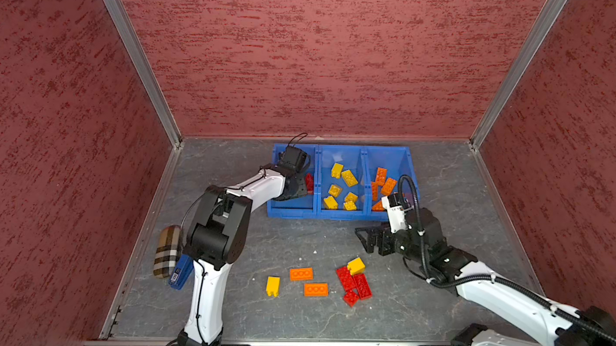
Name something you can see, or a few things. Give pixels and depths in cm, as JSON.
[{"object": "yellow lego", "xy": [332, 204], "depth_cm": 100.6}, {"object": "yellow lego", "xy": [356, 266], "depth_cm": 89.2}, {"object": "yellow lego bottom left small", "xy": [273, 284], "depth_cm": 85.9}, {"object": "orange lego", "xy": [382, 172], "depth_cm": 112.0}, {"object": "orange lego stack", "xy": [309, 289], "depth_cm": 86.8}, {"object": "red lego cluster", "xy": [355, 286], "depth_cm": 86.4}]
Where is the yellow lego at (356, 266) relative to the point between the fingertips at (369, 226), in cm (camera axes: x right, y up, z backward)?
-2.9, -11.9, -4.0
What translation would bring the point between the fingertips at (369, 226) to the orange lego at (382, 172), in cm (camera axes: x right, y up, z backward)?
9.4, 14.4, -26.7
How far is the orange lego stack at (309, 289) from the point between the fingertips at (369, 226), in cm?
23.9
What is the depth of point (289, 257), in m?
0.934
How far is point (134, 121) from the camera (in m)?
0.990
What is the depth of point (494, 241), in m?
0.969
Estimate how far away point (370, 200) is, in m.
0.950
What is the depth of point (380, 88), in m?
1.082
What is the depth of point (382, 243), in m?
0.744
